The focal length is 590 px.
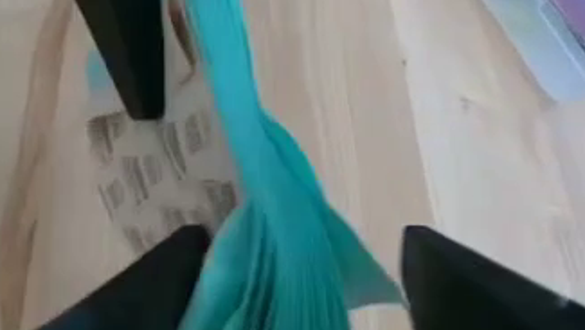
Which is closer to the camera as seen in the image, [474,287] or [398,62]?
[474,287]

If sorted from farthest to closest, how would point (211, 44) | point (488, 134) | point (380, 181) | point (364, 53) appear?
point (488, 134) > point (364, 53) > point (380, 181) > point (211, 44)

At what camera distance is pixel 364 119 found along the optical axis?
294 mm

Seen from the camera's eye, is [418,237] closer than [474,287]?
No

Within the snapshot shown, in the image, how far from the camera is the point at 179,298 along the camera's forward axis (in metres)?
0.08

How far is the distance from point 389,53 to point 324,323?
0.26 meters

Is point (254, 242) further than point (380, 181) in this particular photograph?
No

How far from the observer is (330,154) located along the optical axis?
26.8cm

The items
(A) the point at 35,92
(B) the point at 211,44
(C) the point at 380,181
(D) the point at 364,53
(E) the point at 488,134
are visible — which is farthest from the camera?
(E) the point at 488,134

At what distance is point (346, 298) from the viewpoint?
96 mm

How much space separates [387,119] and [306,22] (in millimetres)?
65

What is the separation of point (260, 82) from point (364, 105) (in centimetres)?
6.5

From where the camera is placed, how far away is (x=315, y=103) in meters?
0.28

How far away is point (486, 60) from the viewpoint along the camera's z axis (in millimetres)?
408

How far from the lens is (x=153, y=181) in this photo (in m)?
0.12

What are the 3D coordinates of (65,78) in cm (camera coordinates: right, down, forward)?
(-8.0, -3.0, 19.9)

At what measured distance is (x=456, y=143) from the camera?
1.108 ft

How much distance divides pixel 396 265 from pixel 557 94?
24.6 centimetres

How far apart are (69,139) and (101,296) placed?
0.13 meters

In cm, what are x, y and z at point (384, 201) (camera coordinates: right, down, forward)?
(4.2, 1.7, 27.7)

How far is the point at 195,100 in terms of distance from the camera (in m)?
0.10

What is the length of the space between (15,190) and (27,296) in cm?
3.3

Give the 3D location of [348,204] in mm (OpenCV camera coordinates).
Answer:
(24, 17, 261)
